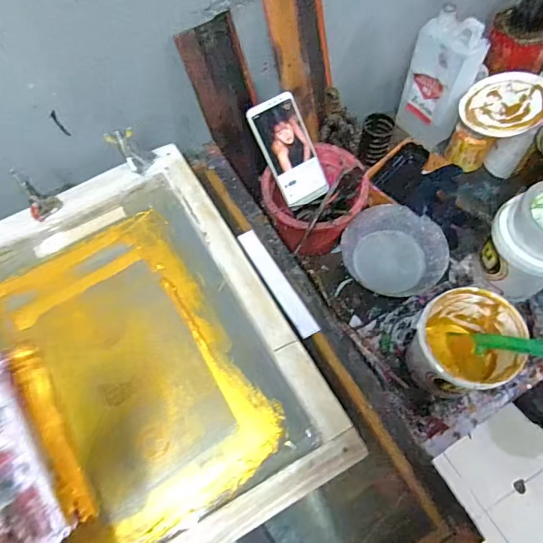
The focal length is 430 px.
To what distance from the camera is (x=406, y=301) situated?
685mm

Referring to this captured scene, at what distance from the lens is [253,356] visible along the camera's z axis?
1.626 ft

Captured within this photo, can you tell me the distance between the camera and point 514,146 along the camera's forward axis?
70.9 centimetres

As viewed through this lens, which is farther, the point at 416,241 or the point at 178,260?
the point at 416,241

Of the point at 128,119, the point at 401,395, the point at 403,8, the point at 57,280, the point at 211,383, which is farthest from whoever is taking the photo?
the point at 403,8

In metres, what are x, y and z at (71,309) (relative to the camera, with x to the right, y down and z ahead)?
(-0.248, 0.049, 0.530)

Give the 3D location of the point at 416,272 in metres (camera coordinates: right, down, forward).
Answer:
(0.231, 0.004, 0.687)

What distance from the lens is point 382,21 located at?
0.810 m

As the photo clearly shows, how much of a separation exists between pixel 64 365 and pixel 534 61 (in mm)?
881

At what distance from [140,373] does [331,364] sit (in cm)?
22.3

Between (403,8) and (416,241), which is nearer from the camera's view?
(416,241)

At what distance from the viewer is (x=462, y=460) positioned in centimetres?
125.8

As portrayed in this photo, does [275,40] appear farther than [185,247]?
Yes

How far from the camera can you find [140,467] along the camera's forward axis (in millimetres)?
442

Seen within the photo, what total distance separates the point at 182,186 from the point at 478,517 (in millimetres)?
1274

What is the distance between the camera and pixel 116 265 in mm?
555

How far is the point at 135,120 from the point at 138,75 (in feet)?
0.212

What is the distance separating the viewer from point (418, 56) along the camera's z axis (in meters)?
0.899

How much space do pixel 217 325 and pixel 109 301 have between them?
144 millimetres

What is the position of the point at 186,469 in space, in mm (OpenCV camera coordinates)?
(-90, 210, 440)

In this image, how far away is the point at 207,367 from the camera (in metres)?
0.492

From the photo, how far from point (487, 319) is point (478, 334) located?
0.080ft

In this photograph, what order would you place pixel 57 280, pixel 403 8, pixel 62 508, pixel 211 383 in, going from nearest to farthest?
pixel 62 508, pixel 211 383, pixel 57 280, pixel 403 8
